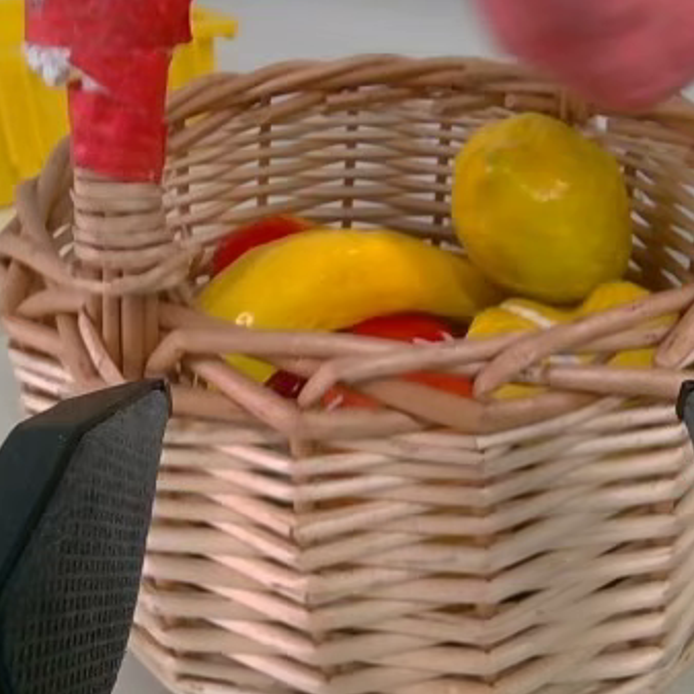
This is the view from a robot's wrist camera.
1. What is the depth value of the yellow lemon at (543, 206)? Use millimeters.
235 mm.
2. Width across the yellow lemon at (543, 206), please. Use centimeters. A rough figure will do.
5 cm.
